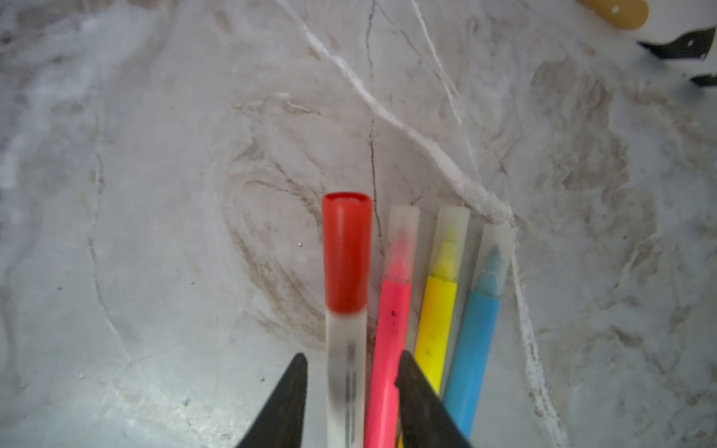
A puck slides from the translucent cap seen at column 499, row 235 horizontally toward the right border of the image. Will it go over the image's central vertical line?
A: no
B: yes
A

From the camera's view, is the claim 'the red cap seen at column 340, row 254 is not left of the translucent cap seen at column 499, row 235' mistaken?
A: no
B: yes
B

